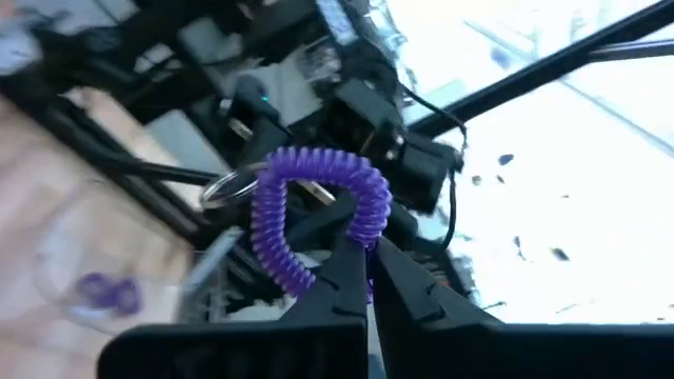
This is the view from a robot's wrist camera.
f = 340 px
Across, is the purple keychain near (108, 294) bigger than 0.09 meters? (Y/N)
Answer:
N
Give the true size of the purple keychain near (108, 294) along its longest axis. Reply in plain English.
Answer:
The physical length of the purple keychain near (108, 294) comes to roughly 91 millimeters.
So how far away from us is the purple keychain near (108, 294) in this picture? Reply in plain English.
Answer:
Looking through the camera, the purple keychain near (108, 294) is about 482 millimeters away.
